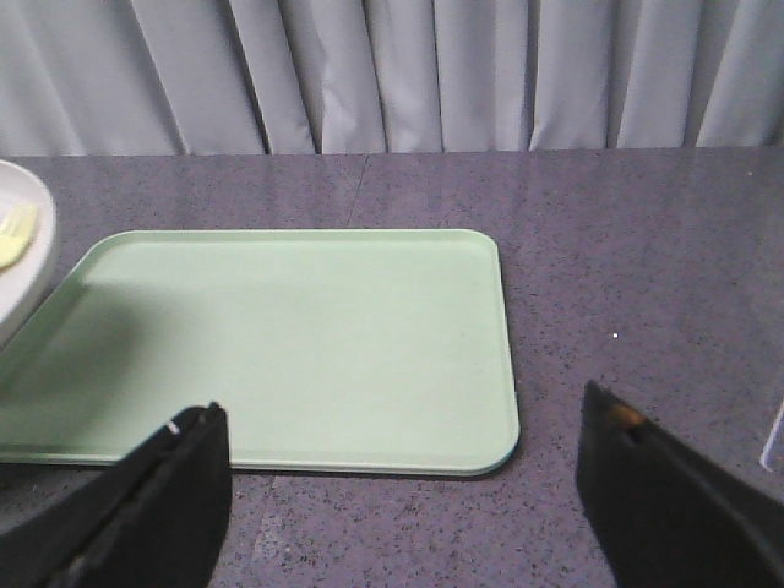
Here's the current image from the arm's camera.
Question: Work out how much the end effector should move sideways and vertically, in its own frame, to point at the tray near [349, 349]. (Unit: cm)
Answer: 3.3 centimetres to the left, 13.3 centimetres down.

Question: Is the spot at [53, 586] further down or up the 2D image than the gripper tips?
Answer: Down.

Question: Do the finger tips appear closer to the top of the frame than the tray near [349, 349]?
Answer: No.

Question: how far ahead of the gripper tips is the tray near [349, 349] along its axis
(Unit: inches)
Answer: 11.8 inches.

